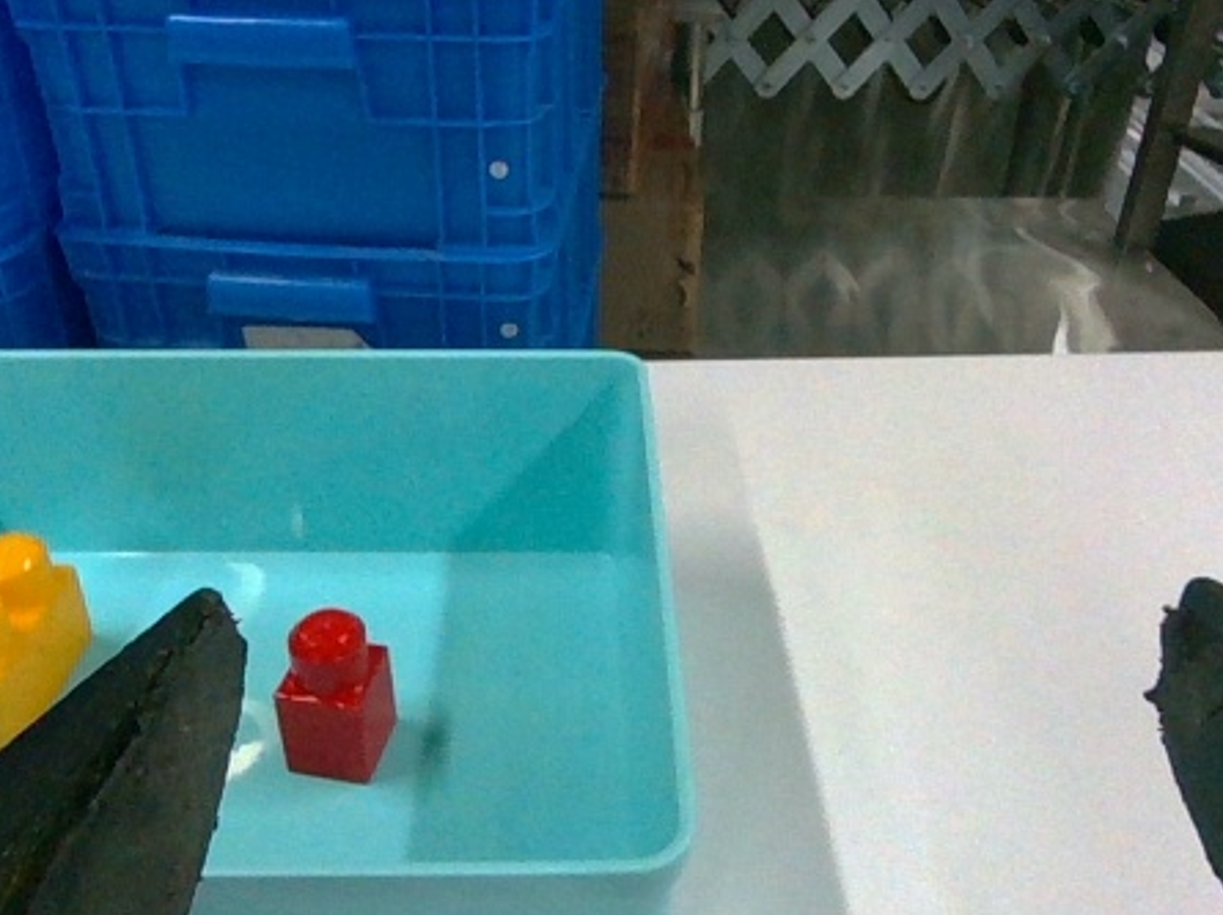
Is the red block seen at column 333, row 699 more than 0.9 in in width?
Yes.
